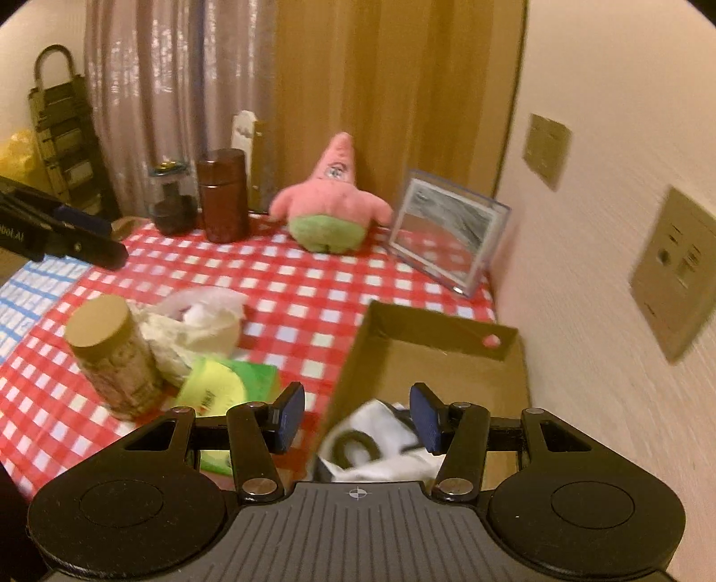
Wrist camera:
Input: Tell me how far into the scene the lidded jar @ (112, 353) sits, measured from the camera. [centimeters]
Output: 29.5 cm
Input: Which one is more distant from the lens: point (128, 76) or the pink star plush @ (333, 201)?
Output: Point (128, 76)
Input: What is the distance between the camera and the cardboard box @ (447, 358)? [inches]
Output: 18.2 in
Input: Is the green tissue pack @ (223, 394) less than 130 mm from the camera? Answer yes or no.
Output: No
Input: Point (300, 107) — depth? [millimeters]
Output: 626 mm
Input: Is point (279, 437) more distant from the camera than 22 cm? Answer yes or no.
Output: No
